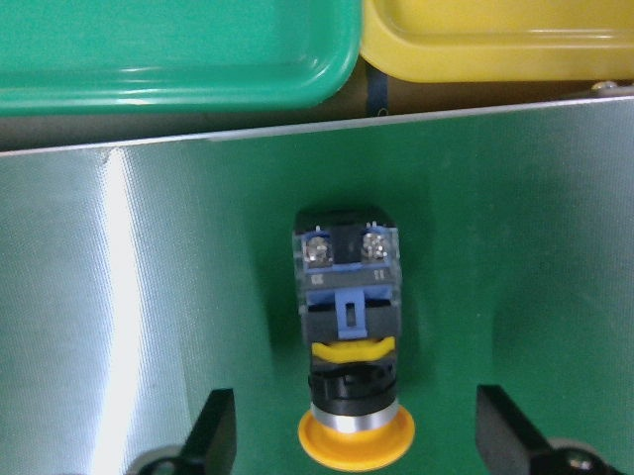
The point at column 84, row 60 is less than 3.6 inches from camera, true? nope
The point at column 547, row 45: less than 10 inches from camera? yep
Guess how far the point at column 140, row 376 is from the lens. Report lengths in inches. That's 6.8 inches.
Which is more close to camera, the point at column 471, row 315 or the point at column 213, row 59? That would be the point at column 471, row 315.
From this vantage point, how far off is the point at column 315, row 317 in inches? It's 5.7 inches away.
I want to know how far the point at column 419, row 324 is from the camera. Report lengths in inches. Roughly 6.7 inches from the viewpoint.
